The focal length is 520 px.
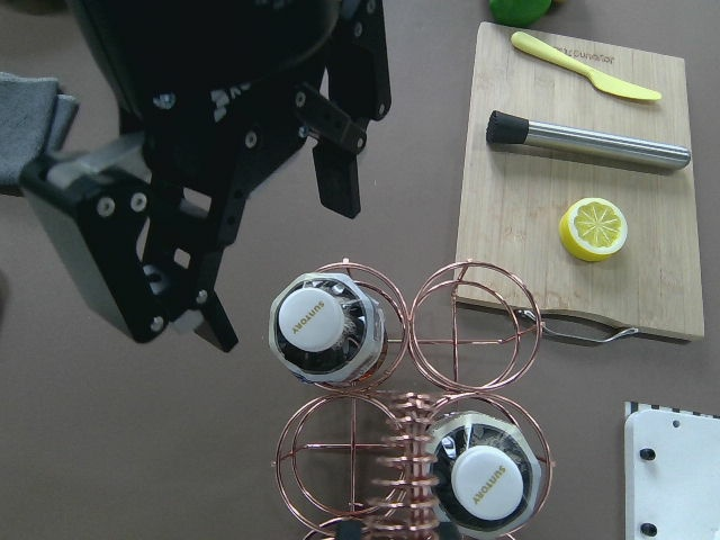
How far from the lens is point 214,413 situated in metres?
0.45

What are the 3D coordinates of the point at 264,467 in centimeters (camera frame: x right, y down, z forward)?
(-8.0, 16.3, 43.8)

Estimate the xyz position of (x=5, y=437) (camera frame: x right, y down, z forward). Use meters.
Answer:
(-0.295, 0.136, 0.431)

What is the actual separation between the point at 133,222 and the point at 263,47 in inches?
2.56

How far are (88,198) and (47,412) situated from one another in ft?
1.23

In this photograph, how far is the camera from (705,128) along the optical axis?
583 millimetres

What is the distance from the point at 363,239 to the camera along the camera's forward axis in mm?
511

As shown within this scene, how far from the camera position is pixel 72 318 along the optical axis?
466mm

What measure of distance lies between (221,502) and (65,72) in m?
0.46

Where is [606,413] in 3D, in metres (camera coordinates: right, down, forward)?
(0.223, 0.127, 0.473)

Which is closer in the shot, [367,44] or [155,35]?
[155,35]

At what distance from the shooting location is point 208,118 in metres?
0.16

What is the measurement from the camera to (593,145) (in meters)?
0.53

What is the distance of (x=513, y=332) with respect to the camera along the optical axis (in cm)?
49.0

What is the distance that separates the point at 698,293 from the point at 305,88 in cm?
48.3

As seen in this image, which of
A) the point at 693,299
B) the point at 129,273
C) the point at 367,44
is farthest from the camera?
the point at 693,299

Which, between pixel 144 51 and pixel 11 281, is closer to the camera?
pixel 144 51

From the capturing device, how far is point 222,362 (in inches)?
18.24

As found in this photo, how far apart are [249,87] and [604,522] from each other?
1.501ft

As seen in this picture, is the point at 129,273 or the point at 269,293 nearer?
the point at 129,273

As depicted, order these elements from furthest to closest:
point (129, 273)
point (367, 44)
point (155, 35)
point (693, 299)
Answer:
point (693, 299), point (367, 44), point (129, 273), point (155, 35)

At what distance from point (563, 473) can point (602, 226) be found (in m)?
0.23

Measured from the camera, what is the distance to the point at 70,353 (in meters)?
0.46
